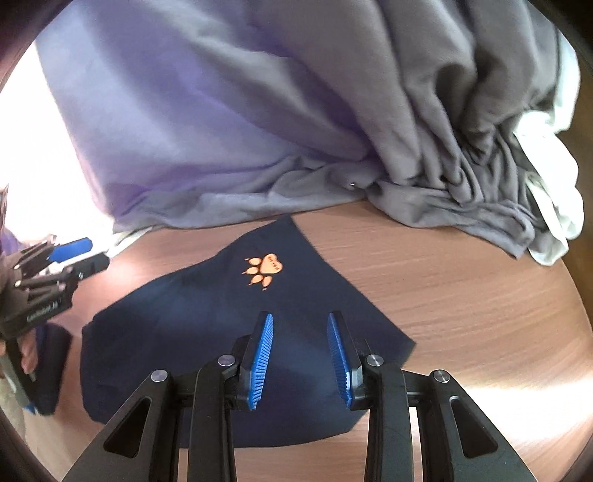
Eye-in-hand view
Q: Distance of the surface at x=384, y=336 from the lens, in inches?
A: ~7.0 inches
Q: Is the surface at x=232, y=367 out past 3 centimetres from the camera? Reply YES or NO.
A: YES
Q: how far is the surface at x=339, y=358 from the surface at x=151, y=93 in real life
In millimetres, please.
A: ~341 millimetres
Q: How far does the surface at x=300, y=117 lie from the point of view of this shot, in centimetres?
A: ~21.1 centimetres
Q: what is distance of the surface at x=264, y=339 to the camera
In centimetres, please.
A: ~9.5 centimetres
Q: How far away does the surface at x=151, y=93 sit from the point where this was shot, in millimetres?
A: ~189 millimetres
